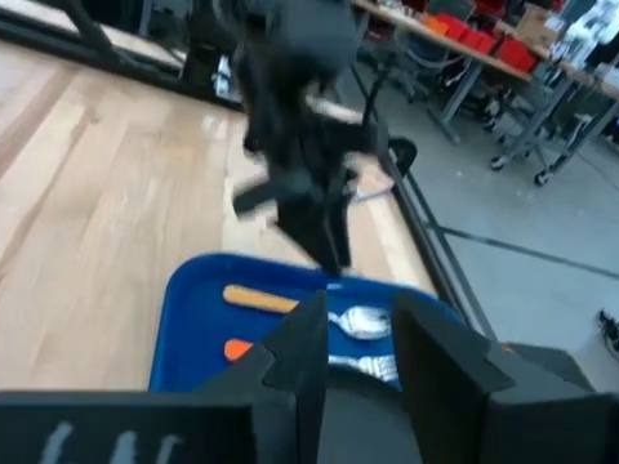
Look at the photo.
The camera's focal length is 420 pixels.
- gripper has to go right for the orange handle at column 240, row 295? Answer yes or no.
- No.
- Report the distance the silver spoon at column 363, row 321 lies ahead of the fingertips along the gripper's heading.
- 30.8 centimeters.
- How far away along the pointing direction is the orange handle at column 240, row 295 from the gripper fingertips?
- 28.6 centimeters.
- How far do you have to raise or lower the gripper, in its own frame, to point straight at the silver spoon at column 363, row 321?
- Down 20.1 centimeters.
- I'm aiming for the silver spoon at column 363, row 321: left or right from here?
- Right.
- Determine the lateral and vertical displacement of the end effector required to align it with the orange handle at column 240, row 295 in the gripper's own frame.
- Left 9.1 centimeters, down 15.6 centimeters.
